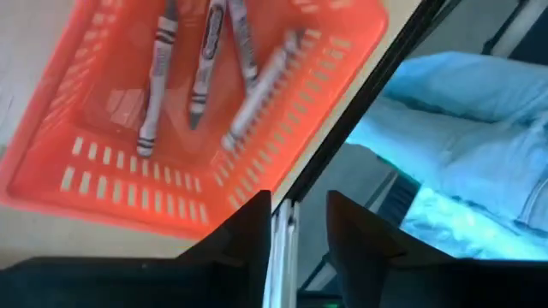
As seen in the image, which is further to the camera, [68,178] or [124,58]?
[124,58]

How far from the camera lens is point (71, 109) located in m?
0.14

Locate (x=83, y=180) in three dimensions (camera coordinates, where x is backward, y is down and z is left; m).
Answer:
(-0.132, 0.012, 0.092)

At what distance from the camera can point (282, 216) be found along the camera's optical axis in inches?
9.39

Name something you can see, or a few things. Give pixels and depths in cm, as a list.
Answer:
- orange basket [171, 102]: 16.8 cm

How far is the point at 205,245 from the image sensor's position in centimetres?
6.4

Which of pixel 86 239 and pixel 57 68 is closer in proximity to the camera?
pixel 57 68

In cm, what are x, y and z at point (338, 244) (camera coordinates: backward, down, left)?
(-8.6, 2.7, -1.9)

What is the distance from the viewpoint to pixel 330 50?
0.16 meters

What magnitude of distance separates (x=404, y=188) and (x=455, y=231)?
42.4cm

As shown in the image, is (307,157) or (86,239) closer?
(86,239)

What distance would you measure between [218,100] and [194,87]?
0.059 feet

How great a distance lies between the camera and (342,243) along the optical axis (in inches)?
3.29

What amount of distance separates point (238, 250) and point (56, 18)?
0.14m

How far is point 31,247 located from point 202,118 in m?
0.14

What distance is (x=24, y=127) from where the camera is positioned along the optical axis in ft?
0.32

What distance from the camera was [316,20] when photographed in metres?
0.17

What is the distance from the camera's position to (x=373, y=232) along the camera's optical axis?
0.07 metres
